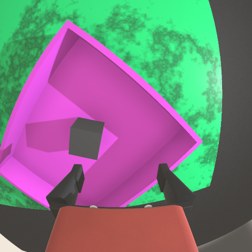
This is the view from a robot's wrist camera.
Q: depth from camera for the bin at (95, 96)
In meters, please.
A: around 0.215 meters
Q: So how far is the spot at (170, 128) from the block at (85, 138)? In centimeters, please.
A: around 14.2 centimeters
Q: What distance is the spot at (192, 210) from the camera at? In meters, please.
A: around 1.851 meters
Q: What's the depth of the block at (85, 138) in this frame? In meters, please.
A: around 0.191 meters
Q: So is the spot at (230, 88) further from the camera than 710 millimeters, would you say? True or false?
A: true
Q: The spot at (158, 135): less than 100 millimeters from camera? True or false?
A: false
